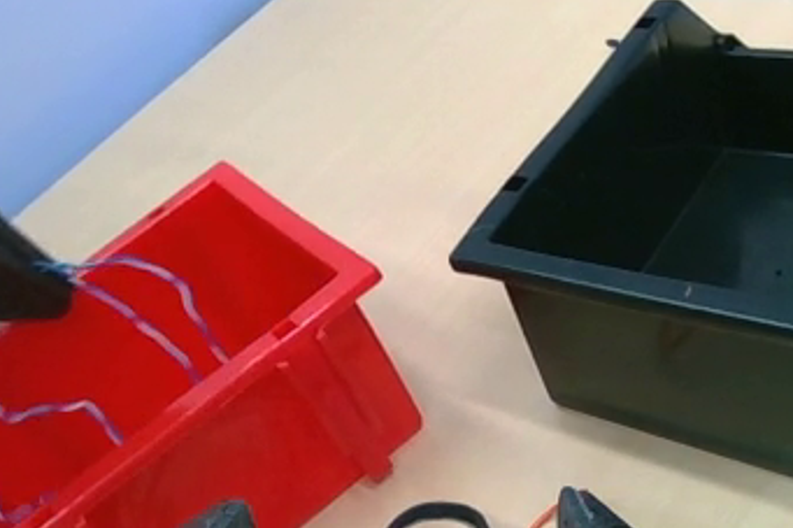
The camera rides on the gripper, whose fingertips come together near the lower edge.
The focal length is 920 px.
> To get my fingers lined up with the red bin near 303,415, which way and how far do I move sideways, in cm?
3.6 centimeters to the left.
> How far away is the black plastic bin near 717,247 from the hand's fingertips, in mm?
239 millimeters.
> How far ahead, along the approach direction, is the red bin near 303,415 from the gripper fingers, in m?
0.104 meters.
